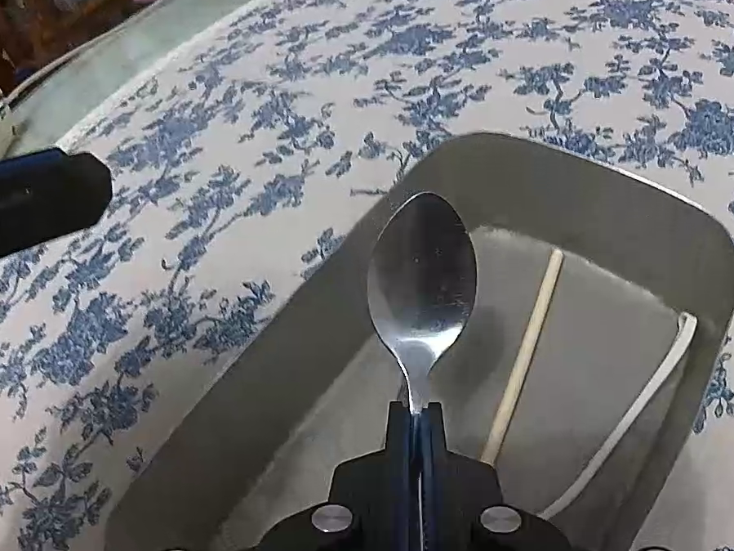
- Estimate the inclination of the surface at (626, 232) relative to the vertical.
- 7 deg
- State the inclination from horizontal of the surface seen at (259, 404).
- 88 deg
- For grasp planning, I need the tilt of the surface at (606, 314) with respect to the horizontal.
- 3 deg
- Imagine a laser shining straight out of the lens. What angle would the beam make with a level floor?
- 50 deg
